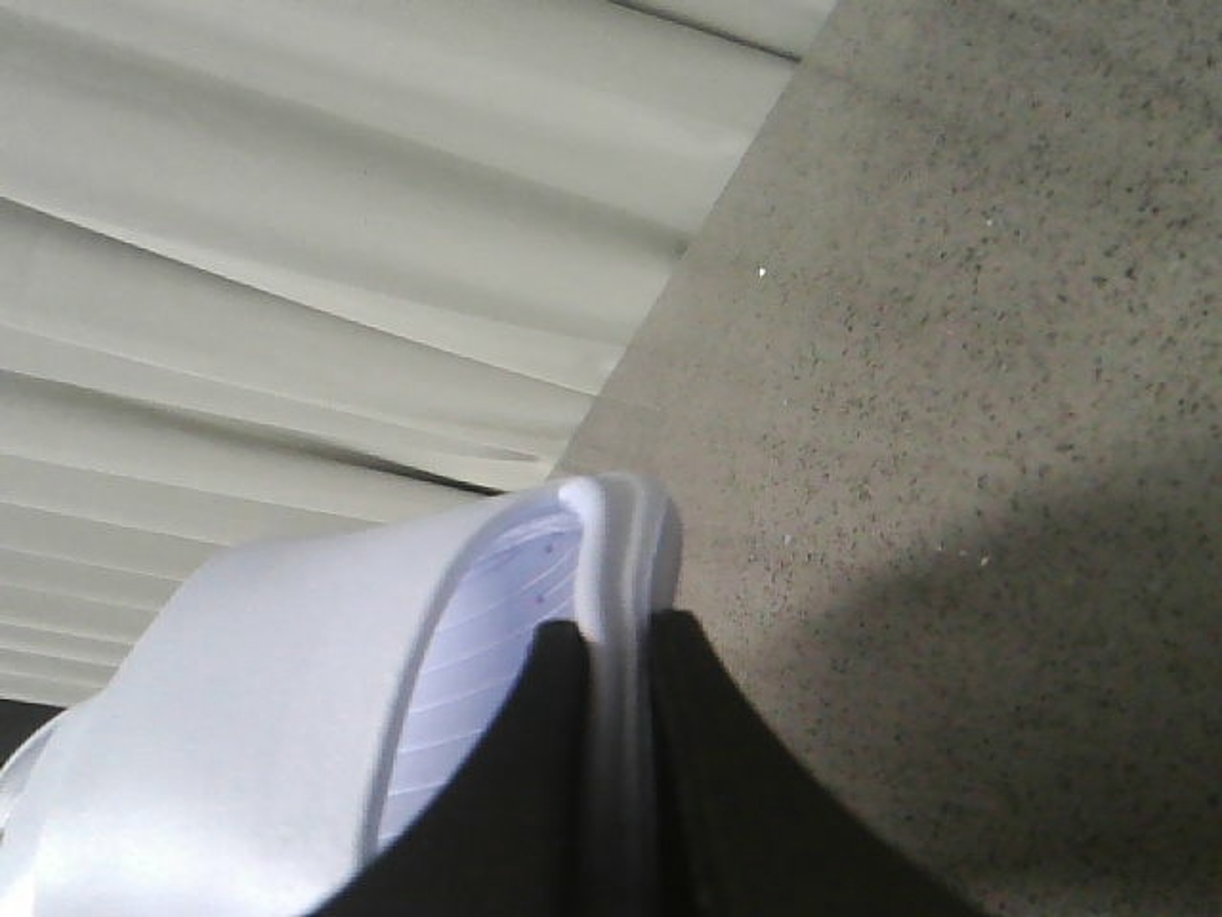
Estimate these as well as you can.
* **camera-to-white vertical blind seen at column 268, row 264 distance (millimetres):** 704
